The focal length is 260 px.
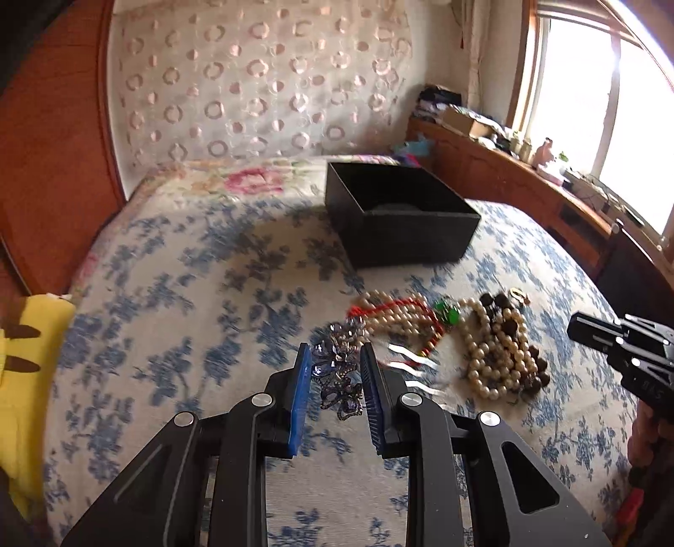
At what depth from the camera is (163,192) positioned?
0.84 meters

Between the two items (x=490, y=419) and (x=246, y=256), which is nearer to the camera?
(x=490, y=419)

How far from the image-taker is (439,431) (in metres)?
0.06

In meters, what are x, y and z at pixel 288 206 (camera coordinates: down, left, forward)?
(-0.096, 0.058, 0.298)

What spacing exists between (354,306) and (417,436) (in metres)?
0.14

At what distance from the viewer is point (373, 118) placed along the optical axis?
5.833 feet

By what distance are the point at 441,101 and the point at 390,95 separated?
1.391 ft

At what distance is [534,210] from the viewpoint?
1.04 metres

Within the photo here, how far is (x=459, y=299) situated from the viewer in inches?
8.32

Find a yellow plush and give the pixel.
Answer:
[30, 379]

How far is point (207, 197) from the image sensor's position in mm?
896

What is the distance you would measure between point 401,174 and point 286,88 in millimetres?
1821

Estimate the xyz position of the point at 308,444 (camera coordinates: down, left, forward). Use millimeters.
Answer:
(87, 15, 122)

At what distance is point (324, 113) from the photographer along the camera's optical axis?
66.64 inches

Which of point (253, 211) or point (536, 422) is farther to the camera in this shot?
point (253, 211)

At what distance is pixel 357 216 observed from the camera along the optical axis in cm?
19.8

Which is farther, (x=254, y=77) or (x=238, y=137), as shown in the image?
(x=238, y=137)

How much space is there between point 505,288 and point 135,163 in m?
2.35
